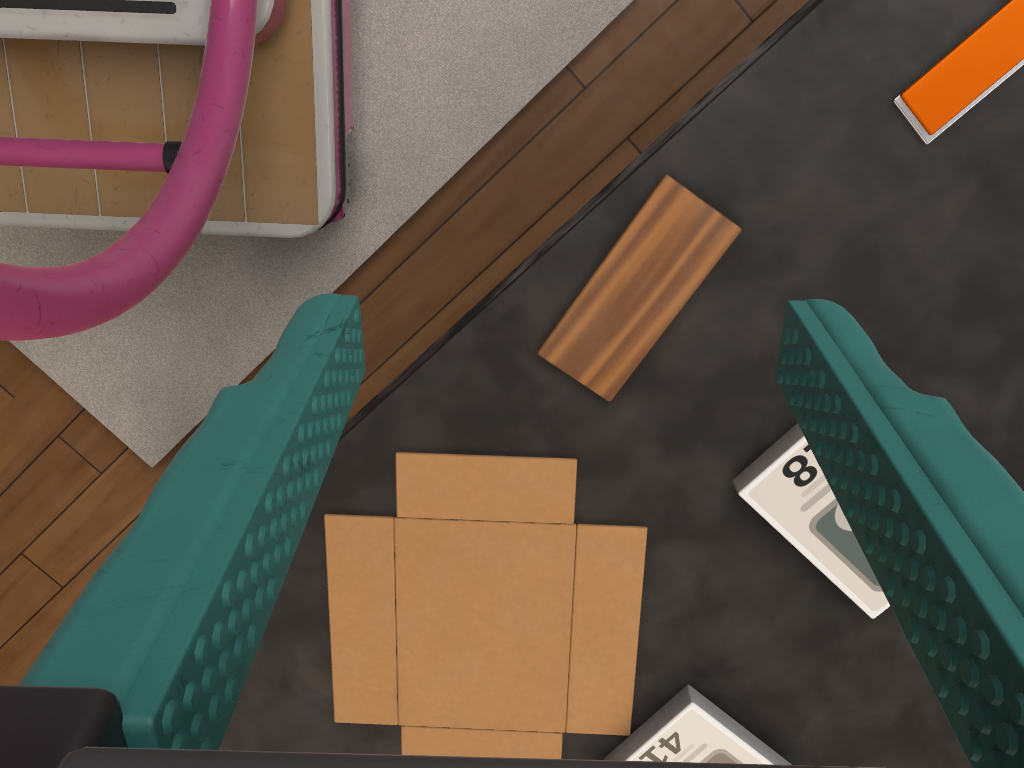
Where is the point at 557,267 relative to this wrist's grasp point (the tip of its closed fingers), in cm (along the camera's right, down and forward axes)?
(1.8, -6.6, 38.3)

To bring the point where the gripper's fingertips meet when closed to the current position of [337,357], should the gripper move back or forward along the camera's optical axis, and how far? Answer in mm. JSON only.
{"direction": "back", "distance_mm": 22}

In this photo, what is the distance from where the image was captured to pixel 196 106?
853 millimetres

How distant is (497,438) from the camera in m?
0.590

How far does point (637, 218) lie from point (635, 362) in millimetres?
94

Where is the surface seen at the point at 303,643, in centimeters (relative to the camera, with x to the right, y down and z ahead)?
(-15.8, 19.6, 64.8)

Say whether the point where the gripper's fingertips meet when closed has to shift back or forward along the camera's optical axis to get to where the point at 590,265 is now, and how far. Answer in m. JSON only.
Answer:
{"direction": "forward", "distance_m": 0.382}

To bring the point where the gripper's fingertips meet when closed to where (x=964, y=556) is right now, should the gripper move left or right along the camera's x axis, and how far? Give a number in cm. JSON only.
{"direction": "right", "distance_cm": 4.0}

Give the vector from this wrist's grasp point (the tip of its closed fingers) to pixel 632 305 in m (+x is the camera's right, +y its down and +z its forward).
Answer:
(0.066, -0.041, 0.383)

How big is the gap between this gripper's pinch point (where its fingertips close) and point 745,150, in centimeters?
40.2

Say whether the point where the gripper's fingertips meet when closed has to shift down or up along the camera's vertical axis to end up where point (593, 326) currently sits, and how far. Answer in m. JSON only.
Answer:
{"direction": "up", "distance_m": 0.028}

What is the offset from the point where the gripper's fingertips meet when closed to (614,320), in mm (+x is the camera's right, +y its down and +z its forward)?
(55, -32, 387)

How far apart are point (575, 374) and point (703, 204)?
0.135 metres

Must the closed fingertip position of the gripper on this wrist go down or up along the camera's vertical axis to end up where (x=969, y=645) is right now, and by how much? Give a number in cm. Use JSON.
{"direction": "down", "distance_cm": 3.8}

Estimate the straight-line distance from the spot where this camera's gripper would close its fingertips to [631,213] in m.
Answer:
0.389

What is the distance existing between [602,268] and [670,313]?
53mm

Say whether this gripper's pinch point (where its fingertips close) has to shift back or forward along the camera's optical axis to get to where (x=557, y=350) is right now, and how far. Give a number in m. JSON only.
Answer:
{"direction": "forward", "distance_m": 0.394}

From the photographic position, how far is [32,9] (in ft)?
3.032

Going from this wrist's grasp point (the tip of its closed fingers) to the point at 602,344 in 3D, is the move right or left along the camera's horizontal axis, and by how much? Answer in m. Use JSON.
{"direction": "right", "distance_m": 0.048}

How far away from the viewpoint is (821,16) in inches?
19.63
